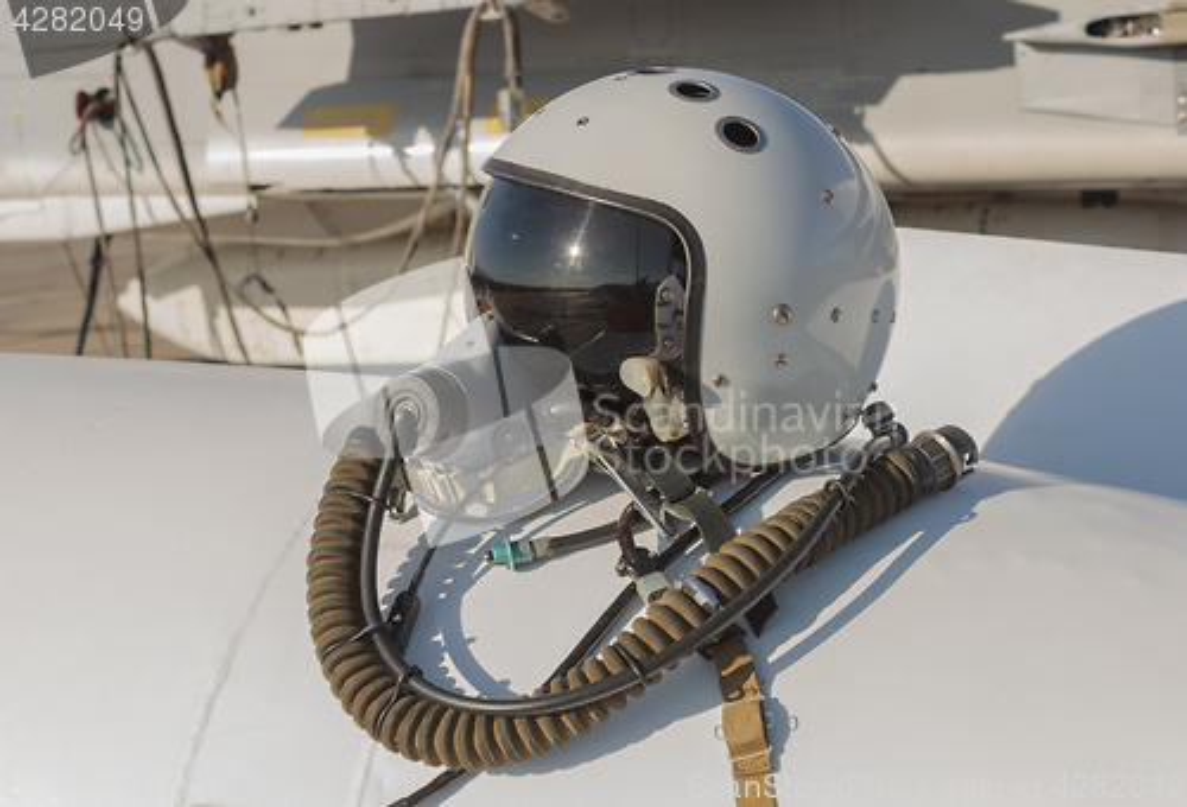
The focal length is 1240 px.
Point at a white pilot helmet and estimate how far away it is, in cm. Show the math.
Position in the image: (696, 259)
Edges: (506, 141), (877, 369)
Size in the image = √((877 − 506)² + (369 − 141)²) = 435 px
True size ≈ 28.5 cm
Depth = focal length × true size / size in the image = 1240 × 28.5 / 435 = 81.2 cm
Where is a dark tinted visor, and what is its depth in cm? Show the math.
Position in the image: (573, 274)
Edges: (478, 219), (654, 323)
Size in the image = √((654 − 478)² + (323 − 219)²) = 204 px
True size ≈ 13.3 cm
Depth = focal length × true size / size in the image = 1240 × 13.3 / 204 = 80.8 cm
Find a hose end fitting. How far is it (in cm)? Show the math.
Position in the image: (943, 456)
Edges: (915, 466), (974, 445)
Size in the image = √((974 − 915)² + (466 − 445)²) = 63 px
True size ≈ 4.3 cm
Depth = focal length × true size / size in the image = 1240 × 4.3 / 63 = 84.6 cm
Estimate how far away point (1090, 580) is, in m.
0.74
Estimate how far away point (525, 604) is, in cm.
77.5
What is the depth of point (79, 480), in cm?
88.3
